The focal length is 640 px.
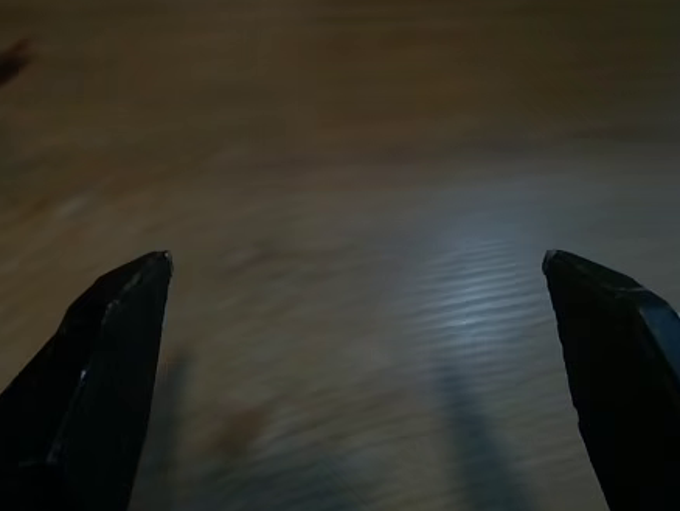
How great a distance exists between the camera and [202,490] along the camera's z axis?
0.506 ft

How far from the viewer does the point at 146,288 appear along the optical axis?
100 millimetres

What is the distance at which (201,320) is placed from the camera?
0.640 feet

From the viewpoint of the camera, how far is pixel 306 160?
0.27 m

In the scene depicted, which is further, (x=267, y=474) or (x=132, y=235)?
(x=132, y=235)

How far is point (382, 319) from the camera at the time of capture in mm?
201

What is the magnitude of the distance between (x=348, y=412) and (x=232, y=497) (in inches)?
1.49

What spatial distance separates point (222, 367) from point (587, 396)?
113mm

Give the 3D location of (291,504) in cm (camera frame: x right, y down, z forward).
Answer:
(-1.2, 5.8, 15.3)

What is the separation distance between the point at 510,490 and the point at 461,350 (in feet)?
0.15

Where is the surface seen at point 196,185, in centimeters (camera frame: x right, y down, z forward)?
(-5.7, -2.8, 25.0)

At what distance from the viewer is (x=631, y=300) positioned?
3.33 inches

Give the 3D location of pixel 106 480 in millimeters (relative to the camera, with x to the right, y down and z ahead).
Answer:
(-28, 27, 77)

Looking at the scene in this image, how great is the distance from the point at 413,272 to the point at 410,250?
0.01 meters

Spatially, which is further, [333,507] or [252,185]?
[252,185]

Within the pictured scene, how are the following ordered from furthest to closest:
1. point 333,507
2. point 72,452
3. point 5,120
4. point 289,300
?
point 5,120 → point 289,300 → point 333,507 → point 72,452

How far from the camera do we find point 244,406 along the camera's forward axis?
0.567ft

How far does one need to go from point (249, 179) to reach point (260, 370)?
98mm

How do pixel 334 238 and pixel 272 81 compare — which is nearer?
pixel 334 238

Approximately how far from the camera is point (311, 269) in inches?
8.56

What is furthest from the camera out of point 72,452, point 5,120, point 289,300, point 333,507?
point 5,120

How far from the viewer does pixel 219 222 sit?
0.23 metres

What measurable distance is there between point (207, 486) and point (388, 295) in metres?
0.08
